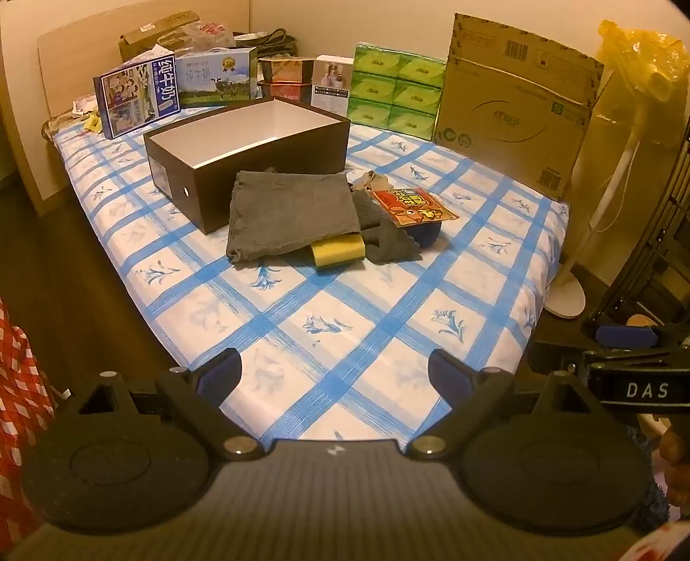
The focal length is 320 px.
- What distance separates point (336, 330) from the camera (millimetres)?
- about 386 mm
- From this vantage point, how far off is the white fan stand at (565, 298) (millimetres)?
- about 1061 mm
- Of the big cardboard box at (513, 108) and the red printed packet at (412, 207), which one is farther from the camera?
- the big cardboard box
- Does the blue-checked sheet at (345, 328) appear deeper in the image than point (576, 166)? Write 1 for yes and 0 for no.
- 0
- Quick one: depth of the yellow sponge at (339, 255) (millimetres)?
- about 433 mm
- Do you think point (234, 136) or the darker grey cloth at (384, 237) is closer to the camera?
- the darker grey cloth at (384, 237)
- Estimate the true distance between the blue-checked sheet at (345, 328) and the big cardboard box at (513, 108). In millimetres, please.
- about 691 mm
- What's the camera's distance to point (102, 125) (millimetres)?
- about 754 mm
